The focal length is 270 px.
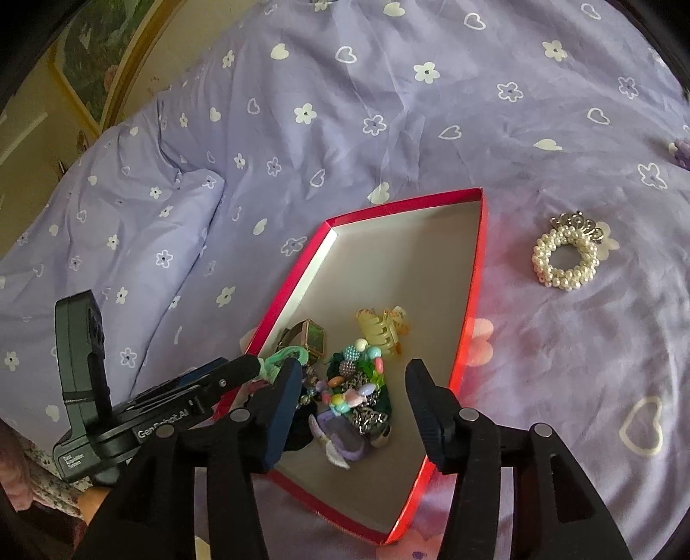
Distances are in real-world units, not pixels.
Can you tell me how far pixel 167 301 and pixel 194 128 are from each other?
461mm

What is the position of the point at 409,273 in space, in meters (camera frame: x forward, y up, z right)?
(0.239, 0.021, 0.054)

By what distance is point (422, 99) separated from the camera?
339 mm

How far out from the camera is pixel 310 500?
0.132 metres

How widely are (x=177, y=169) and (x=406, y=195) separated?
76.2cm

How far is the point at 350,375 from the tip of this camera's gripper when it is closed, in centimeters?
6.2

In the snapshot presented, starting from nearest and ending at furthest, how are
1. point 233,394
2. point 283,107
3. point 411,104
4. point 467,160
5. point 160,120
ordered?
point 233,394, point 467,160, point 411,104, point 283,107, point 160,120

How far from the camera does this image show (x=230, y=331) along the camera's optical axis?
33.5 centimetres

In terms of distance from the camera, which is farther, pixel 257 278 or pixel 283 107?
pixel 283 107

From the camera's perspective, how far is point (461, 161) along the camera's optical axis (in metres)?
0.278

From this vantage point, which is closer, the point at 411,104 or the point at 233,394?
the point at 233,394

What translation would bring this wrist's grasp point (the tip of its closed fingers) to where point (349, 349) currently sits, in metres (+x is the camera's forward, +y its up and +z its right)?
(0.063, -0.003, -0.001)

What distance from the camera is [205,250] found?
0.586 metres

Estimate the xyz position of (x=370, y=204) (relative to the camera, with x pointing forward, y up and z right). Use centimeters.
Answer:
(35.8, 12.9, 2.9)

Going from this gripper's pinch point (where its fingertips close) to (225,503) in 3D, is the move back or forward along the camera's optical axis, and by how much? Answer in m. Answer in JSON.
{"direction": "back", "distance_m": 0.087}

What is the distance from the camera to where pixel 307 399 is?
0.641 feet

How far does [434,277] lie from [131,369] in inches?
23.99

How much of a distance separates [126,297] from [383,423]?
0.609 metres

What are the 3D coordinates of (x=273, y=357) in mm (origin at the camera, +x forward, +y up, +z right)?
(223, -54, -68)

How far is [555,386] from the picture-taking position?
0.116m

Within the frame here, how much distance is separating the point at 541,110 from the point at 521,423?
1.321ft

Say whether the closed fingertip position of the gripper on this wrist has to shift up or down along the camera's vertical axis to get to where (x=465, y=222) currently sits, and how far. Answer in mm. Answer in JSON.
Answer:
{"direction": "up", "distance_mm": 107}

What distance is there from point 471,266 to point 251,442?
19.6 centimetres

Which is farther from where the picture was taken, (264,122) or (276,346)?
(264,122)

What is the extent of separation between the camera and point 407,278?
0.236 m

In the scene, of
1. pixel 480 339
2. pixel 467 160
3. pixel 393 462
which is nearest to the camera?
pixel 393 462

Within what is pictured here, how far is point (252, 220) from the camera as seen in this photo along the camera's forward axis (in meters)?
0.504
